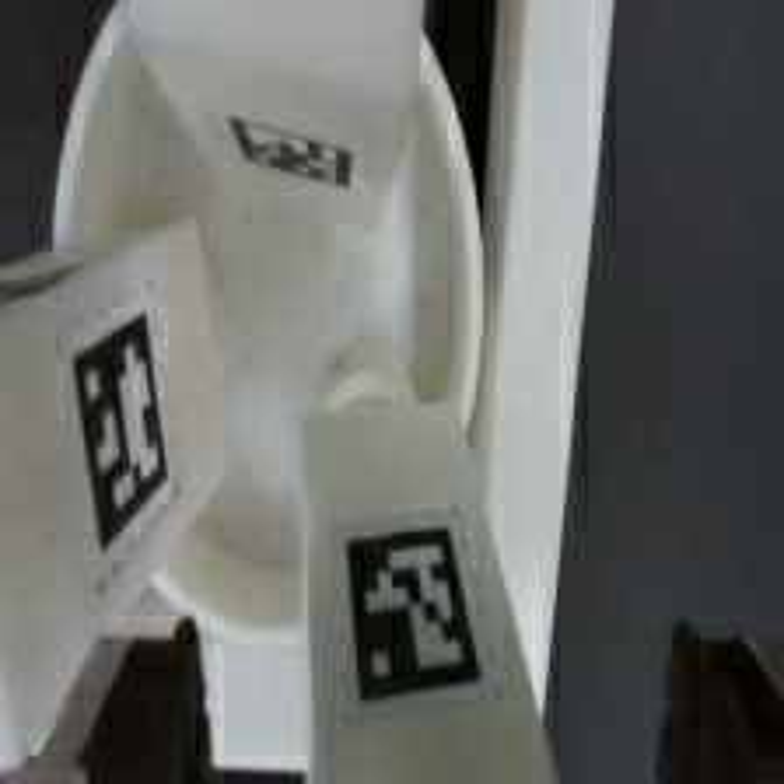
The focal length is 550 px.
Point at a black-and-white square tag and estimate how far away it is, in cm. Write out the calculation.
Position in the image: (414, 638)
Endpoints: (343, 626), (478, 603)
Size in the image = √((478 - 343)² + (626 - 603)²) = 137 px
Actual size ≈ 2.4 cm
Distance = focal length · actual size / size in the image = 550 · 2.4 / 137 = 9.6 cm
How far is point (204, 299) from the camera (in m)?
0.130
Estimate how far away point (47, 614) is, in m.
0.083
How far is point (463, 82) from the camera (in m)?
0.156
